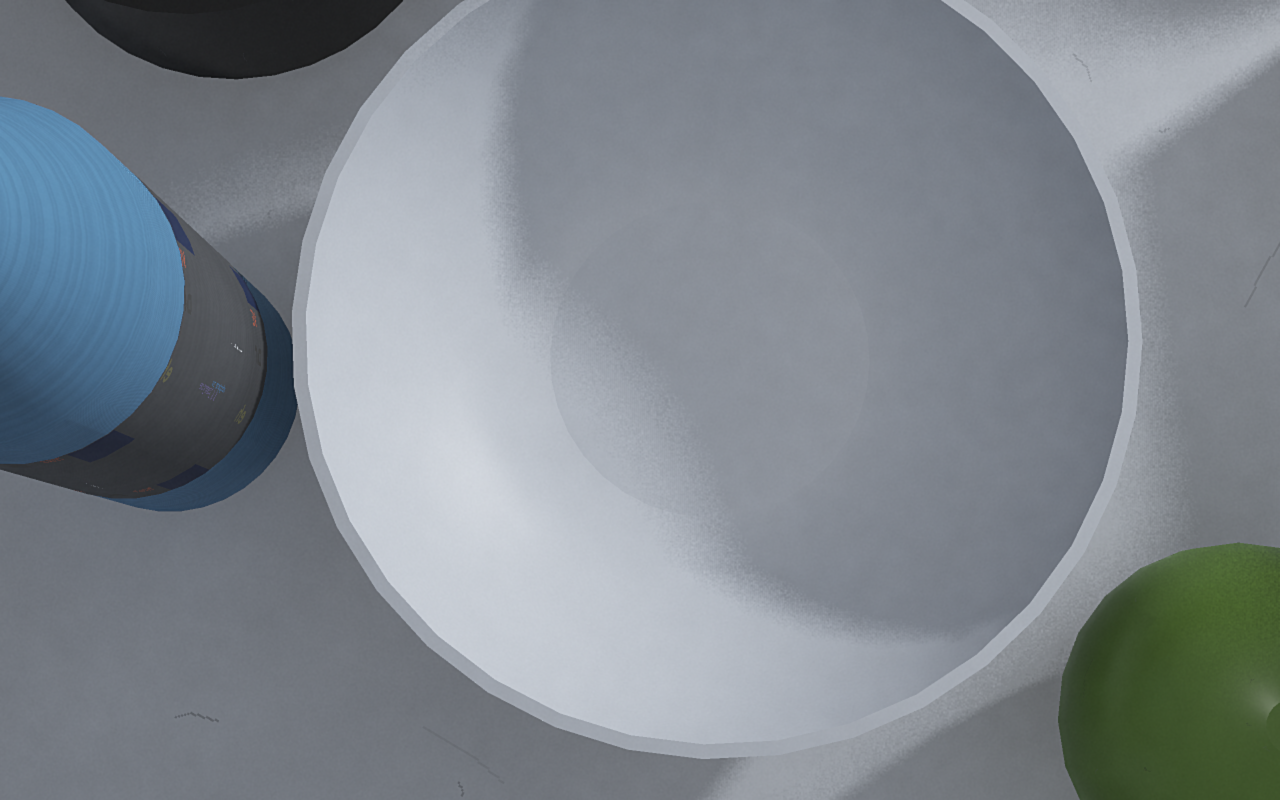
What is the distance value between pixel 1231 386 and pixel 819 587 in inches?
4.34

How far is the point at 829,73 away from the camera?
1.457ft

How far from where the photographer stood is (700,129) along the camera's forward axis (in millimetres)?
454

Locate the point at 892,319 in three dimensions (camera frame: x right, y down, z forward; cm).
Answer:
(5.9, -1.9, 45.2)

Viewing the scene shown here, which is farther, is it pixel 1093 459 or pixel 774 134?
pixel 774 134

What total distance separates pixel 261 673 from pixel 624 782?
0.288ft

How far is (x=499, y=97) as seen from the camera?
438 millimetres

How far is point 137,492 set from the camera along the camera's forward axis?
0.40 meters

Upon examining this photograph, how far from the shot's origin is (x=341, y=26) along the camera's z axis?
0.45 meters

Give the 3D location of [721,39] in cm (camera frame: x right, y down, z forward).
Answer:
(1.9, -8.3, 44.3)

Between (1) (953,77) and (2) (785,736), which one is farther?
(1) (953,77)

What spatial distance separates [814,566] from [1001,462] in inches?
1.91

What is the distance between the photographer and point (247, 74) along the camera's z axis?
1.515ft

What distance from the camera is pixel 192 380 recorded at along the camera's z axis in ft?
1.17

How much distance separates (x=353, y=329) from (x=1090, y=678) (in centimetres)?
17.5

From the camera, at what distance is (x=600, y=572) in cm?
43.9
